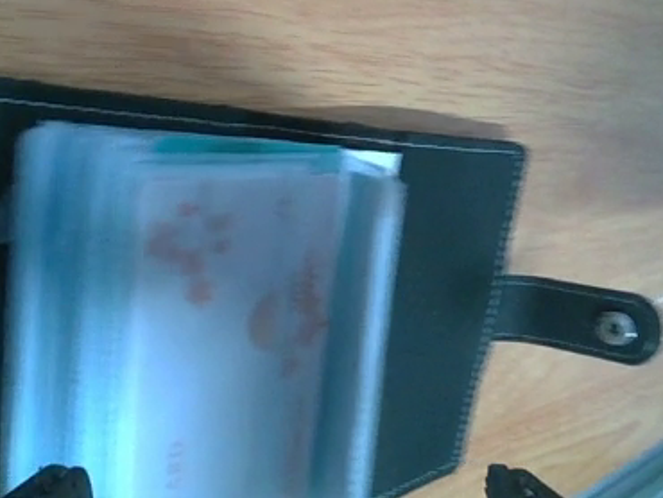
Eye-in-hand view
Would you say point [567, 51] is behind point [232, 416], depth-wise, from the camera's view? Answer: yes
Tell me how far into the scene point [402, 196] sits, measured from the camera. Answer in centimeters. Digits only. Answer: 17.3
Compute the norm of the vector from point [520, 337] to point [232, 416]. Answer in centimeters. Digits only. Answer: 11.2
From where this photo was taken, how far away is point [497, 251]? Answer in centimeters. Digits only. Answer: 21.0
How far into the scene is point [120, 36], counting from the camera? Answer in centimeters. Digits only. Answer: 12.1
